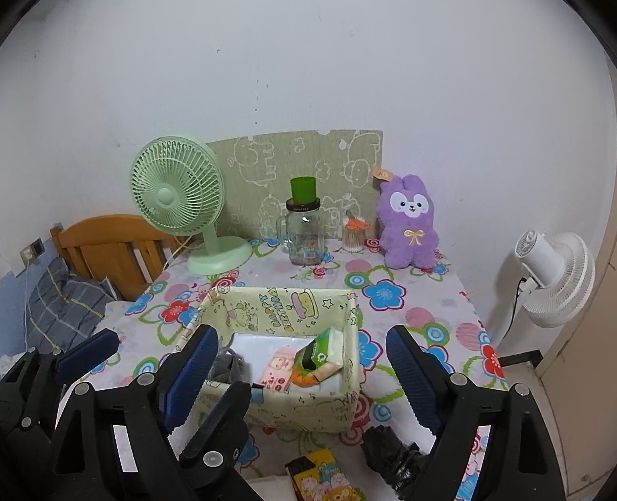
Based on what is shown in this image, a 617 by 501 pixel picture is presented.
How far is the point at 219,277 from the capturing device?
0.53m

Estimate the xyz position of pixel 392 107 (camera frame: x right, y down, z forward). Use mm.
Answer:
(199, -339, 489)

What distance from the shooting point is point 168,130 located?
0.56 meters

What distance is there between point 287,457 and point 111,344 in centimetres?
21.7

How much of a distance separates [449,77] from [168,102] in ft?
2.42

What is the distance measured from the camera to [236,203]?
0.66 metres

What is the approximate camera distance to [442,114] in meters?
0.47

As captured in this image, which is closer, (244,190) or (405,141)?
(405,141)

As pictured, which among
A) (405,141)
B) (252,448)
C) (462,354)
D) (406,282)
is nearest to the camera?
(252,448)

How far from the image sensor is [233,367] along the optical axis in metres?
0.26

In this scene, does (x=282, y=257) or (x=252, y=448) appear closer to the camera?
(x=252, y=448)

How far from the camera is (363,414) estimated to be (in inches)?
9.66

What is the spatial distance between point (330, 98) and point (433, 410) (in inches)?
23.57

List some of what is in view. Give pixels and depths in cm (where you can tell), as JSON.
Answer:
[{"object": "white fan", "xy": [556, 268]}, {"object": "purple plush rabbit", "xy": [409, 224], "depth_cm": 49.3}, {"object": "pink tissue pack", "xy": [281, 372], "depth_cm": 29.0}, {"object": "colourful tissue pack", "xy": [327, 479]}, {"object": "grey cloth", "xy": [227, 367], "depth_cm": 25.2}, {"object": "green tissue pack", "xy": [319, 355], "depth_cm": 25.2}]

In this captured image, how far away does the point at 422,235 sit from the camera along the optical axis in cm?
49.0

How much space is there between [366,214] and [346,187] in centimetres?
8.9

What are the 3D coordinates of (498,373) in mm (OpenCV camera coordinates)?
(287, 177, 252)

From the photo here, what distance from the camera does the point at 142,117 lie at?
53.7 cm
